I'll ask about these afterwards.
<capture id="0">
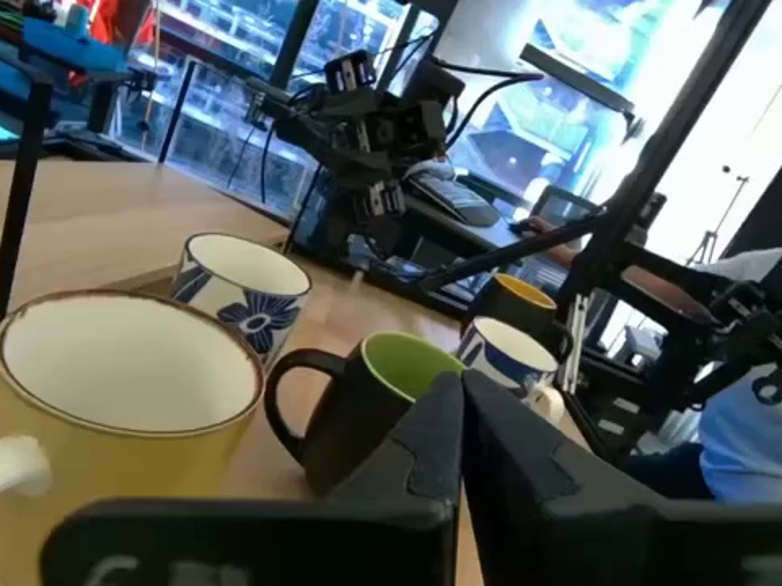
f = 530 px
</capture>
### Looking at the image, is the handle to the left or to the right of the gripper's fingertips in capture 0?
Left.

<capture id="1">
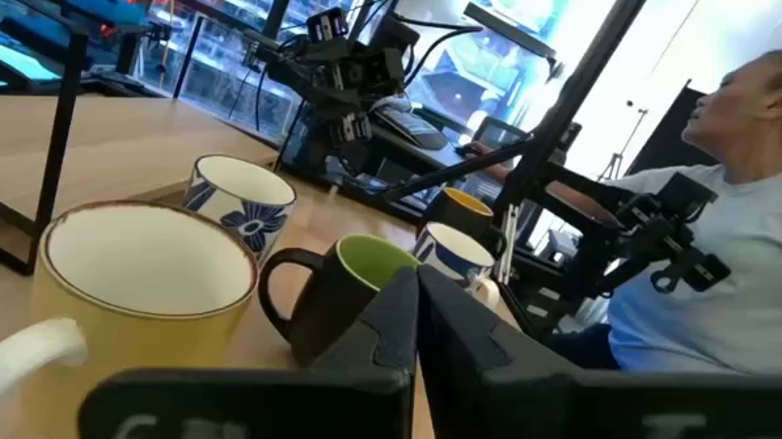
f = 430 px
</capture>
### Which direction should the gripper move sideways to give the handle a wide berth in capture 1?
Right.

